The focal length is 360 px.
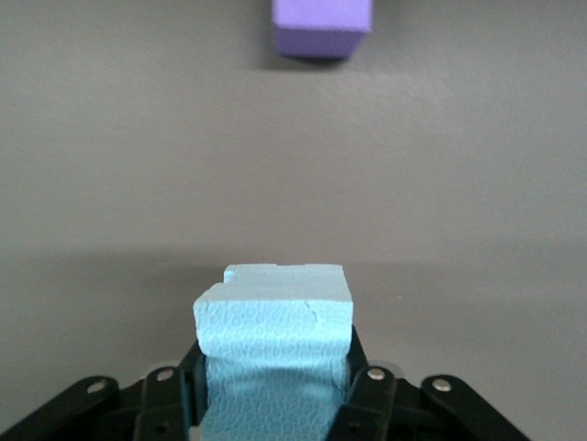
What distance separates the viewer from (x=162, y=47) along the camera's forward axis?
276 millimetres

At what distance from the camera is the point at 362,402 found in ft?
0.325

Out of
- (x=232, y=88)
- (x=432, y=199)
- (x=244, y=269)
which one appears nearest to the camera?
(x=244, y=269)

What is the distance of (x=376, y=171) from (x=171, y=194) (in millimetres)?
172

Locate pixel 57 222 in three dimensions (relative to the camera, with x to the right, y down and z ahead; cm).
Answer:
(-19.8, 0.1, 29.2)

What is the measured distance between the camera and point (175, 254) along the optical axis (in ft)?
0.987

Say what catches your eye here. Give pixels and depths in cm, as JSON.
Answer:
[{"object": "purple block", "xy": [321, 26], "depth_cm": 23.2}, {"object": "blue block", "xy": [274, 322], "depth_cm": 12.4}]

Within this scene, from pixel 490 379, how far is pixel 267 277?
0.940ft

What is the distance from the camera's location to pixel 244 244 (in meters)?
0.302

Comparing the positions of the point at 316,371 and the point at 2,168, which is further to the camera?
the point at 2,168

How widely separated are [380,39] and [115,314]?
0.320 m

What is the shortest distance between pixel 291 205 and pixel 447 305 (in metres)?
0.168

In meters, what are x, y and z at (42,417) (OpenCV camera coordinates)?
(-0.068, 0.053, 0.095)

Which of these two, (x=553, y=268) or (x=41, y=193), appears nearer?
(x=41, y=193)

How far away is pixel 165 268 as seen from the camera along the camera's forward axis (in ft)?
0.991

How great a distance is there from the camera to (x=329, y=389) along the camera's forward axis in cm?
12.7

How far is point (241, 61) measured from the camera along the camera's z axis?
28.1cm

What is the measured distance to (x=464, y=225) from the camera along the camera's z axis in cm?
30.9
